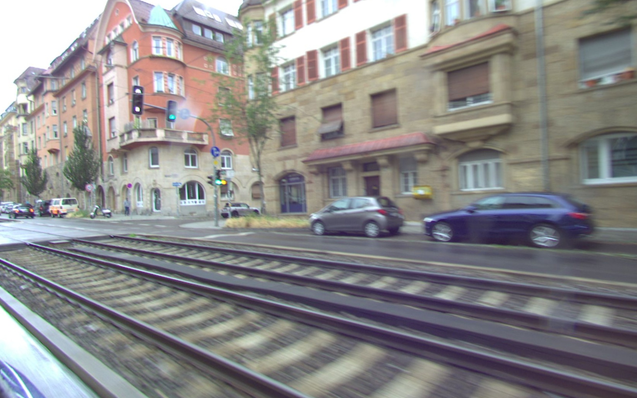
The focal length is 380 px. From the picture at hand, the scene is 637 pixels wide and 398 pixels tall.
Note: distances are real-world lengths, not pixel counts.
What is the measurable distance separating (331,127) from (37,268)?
46.3ft

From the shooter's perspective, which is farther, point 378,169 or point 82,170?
point 82,170

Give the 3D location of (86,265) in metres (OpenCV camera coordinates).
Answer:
(-6.00, 1.67, 10.14)

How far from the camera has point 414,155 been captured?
17.4 meters

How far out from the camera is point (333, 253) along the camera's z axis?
10.4 m

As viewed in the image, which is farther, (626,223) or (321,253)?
(626,223)

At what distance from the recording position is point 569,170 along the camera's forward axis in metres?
13.2

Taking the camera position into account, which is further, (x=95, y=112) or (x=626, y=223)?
(x=95, y=112)

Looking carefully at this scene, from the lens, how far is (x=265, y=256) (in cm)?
1004

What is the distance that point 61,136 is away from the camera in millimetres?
54952

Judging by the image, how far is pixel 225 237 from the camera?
53.7 feet

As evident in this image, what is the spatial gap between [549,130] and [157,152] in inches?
1315

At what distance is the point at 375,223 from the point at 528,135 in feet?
21.7

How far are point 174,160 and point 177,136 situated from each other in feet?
7.34

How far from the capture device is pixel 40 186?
51604mm

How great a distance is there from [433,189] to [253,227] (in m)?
8.42

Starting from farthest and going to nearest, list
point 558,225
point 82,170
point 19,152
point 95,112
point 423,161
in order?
1. point 19,152
2. point 95,112
3. point 82,170
4. point 423,161
5. point 558,225

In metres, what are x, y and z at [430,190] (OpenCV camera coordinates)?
(4.82, -0.37, 16.33)

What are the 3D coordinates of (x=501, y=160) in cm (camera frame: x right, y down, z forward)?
(733, -149, 1512)

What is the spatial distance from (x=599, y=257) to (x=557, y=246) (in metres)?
1.05

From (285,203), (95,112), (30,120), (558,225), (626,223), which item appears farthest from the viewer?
(30,120)

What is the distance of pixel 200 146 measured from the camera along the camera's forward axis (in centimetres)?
3883

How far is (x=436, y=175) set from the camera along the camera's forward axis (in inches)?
654
